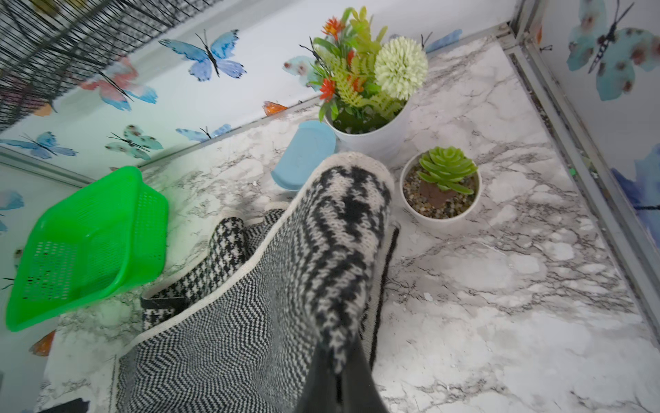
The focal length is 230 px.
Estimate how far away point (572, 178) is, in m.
0.32
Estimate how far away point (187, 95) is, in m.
0.51
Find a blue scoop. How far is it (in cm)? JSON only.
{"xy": [312, 144], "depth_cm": 46.7}
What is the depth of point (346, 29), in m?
0.28
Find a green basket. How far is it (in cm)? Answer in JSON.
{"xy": [95, 248], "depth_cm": 61.0}
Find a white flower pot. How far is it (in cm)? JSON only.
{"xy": [379, 144], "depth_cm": 33.2}
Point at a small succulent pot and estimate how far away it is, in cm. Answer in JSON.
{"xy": [422, 201], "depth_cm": 29.3}
